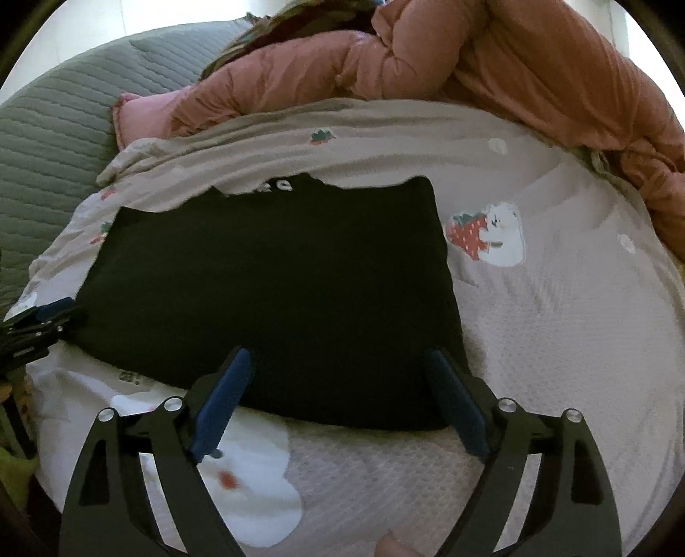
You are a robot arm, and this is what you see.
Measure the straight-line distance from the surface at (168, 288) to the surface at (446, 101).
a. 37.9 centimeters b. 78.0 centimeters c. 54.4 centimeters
c
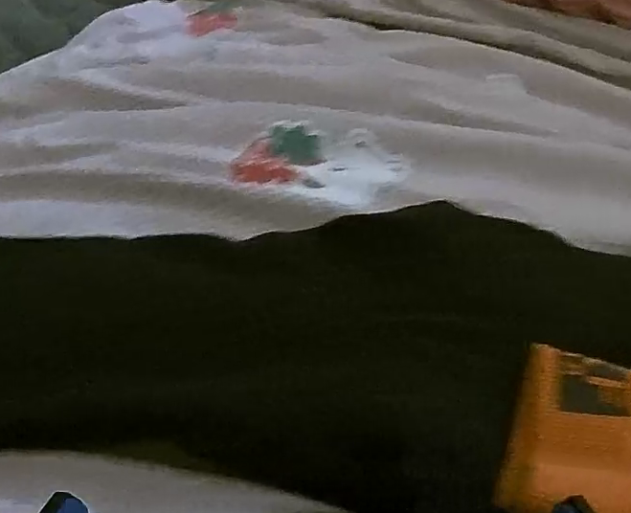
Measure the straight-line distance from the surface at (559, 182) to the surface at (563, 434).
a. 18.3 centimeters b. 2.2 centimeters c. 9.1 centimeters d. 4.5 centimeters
a
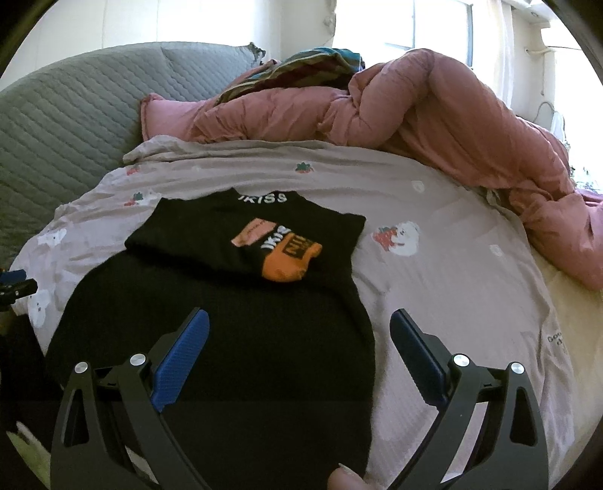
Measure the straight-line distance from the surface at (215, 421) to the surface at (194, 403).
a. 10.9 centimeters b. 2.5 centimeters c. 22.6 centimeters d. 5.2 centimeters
b
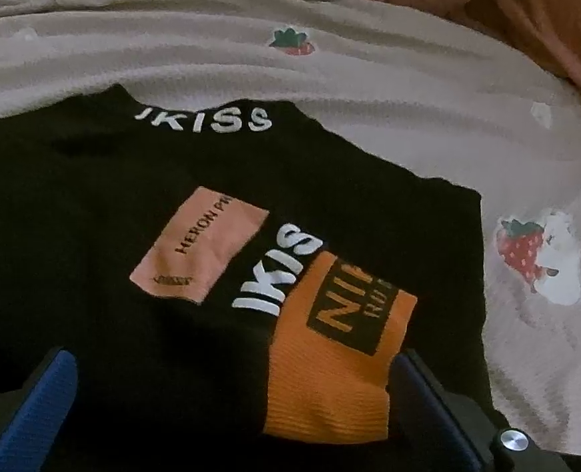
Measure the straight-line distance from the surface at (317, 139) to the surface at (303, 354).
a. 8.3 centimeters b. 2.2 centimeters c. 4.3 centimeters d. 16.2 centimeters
d
